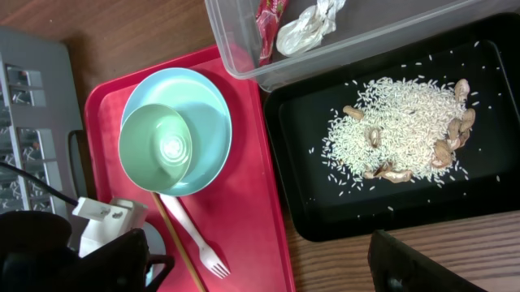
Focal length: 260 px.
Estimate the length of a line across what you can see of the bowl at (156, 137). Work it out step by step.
Actual size ≈ 12.0 cm
Edge pixels: (155, 104), (155, 191)
Size in the image = 191 − 104 = 87 px
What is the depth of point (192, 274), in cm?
38.7
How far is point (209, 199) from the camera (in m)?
0.383
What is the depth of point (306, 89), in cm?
32.9
